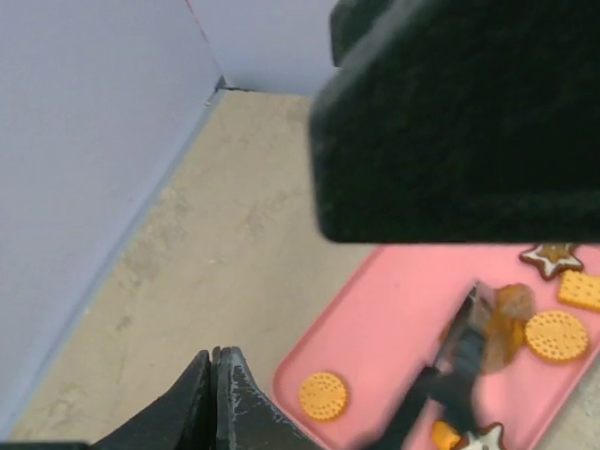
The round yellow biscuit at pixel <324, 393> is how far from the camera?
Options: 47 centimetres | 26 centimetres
47 centimetres

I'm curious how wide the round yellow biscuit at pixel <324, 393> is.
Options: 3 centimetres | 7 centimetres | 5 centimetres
5 centimetres

